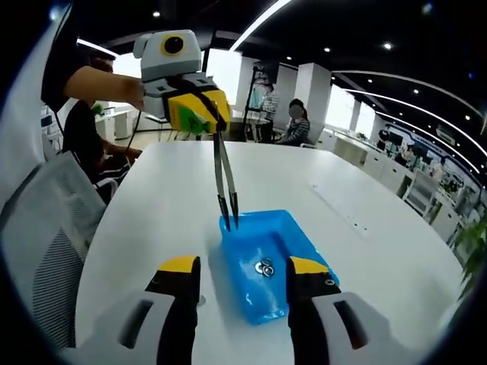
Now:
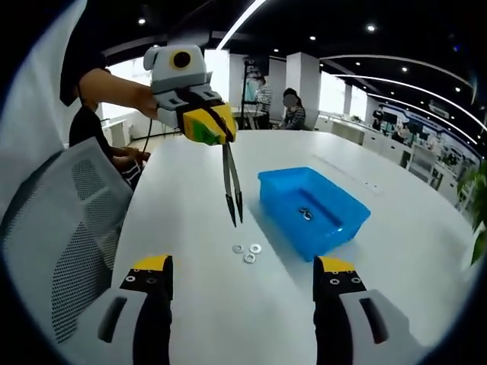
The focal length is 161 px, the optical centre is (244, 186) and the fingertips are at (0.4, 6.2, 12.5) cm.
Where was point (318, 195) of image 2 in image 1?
[289, 243]
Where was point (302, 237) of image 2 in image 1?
[256, 299]
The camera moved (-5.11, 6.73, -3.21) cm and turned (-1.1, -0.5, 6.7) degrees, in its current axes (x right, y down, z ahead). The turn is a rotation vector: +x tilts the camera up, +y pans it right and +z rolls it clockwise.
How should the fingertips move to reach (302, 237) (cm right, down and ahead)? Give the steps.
Same point in image 1: (256, 299)
Lens distortion: too large to triangulate
Estimated depth ~ 18.2 cm
Right of the camera ~ 7.2 cm
Down from the camera ~ 6.3 cm
From the fingertips = (right, down, depth) - fingertips = (7.2, 6.3, 18.2) - (0.4, 6.2, 12.5) = (6.8, 0.1, 5.7) cm
Between the fingers? no
